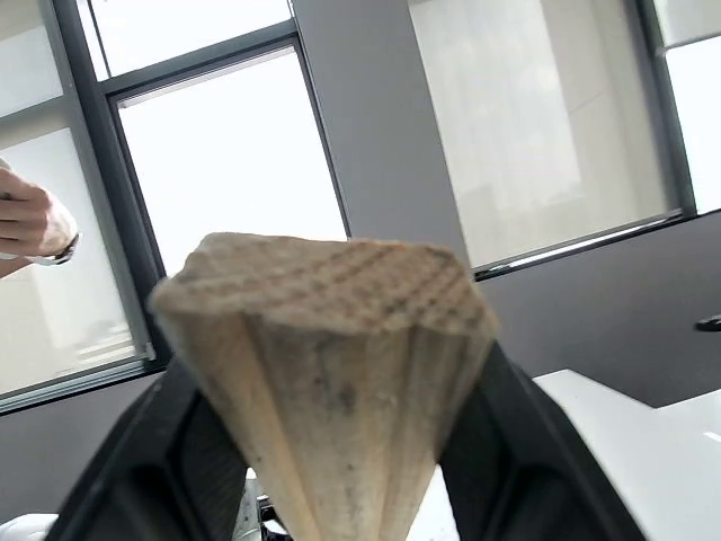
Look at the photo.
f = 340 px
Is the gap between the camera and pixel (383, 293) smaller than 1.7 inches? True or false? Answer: false
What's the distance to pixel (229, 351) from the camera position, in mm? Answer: 62 millimetres
